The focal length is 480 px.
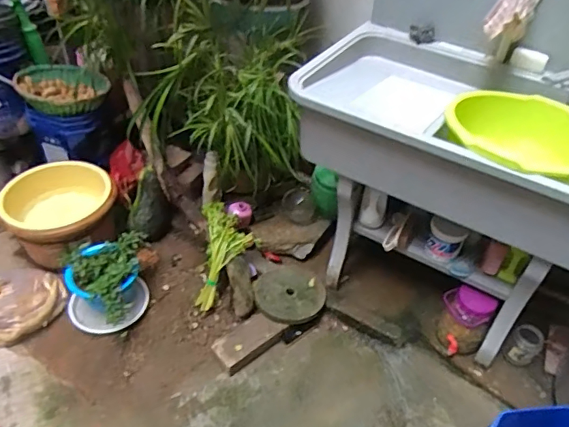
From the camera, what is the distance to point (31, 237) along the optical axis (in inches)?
62.17

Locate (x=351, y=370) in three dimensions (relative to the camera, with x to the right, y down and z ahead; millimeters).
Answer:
(214, 495, 1507)

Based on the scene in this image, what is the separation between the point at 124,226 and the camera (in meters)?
1.768

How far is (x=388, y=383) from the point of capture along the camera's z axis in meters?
1.472

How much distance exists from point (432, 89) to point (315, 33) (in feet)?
1.317

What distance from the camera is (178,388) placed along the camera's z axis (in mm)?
1444

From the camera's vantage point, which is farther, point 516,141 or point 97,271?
point 97,271

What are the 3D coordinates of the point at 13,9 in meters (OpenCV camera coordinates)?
(-0.979, -0.735, 1.748)

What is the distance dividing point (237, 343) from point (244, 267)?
281 millimetres

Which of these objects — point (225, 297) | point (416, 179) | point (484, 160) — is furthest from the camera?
point (225, 297)

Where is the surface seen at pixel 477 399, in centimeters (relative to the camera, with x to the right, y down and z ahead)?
(57.8, 55.6, 141.8)

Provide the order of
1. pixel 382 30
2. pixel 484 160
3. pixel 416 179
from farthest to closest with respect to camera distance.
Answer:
pixel 382 30 > pixel 416 179 > pixel 484 160

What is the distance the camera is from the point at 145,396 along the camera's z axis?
4.671 ft

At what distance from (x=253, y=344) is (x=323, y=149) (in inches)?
25.35

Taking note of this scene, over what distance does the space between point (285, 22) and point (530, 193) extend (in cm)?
84.4

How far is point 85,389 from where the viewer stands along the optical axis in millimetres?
1445

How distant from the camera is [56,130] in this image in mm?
1783

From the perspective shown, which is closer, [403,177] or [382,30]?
[403,177]

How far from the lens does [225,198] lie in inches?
72.89

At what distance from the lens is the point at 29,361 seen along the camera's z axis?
4.857ft

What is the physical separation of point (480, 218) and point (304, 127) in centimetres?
52.1

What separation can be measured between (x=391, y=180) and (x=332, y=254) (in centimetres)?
42.8

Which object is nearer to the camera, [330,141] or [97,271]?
[330,141]
